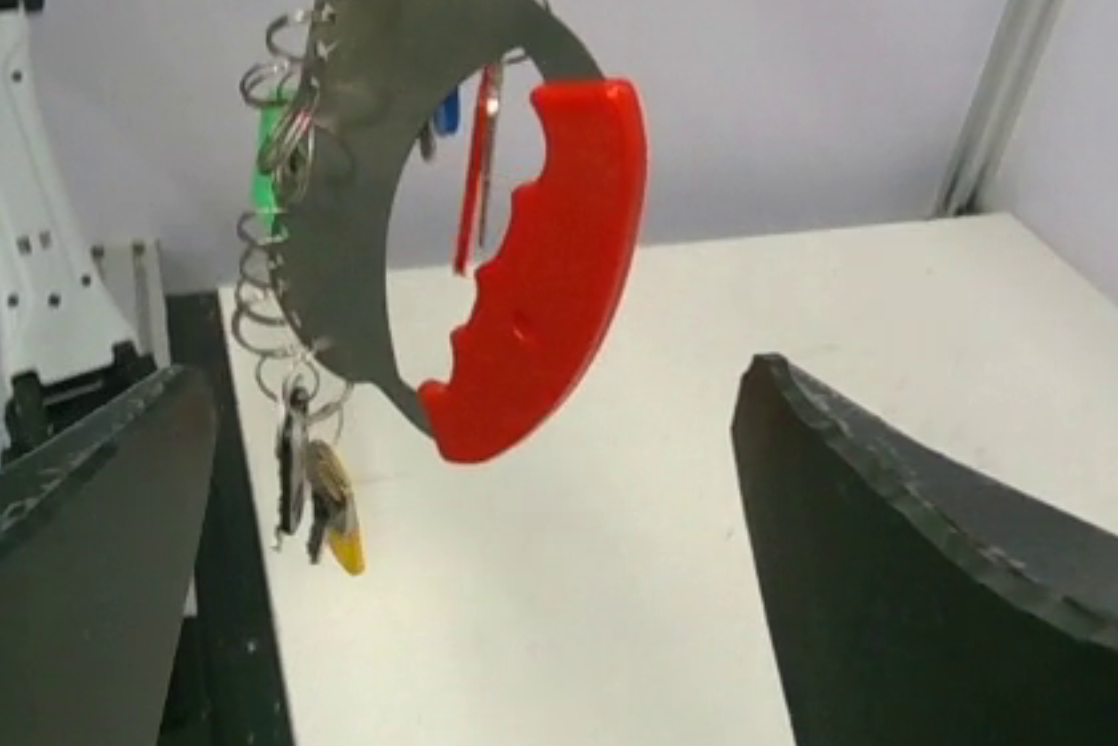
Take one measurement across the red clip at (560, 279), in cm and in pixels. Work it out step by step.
Actual size ≈ 2.5 cm
Edges: (497, 255), (618, 302)
Size in the image = √((618 − 497)² + (302 − 255)²) = 130 px
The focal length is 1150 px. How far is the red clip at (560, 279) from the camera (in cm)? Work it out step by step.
Distance = focal length × actual size ÷ size in the image = 1150 × 2.5 ÷ 130 = 22.1 cm
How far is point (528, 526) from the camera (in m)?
0.68
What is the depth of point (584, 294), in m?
0.21
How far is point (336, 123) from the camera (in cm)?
24.0
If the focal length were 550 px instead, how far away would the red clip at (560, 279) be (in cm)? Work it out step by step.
Distance = focal length × actual size ÷ size in the image = 550 × 2.5 ÷ 130 = 10.6 cm
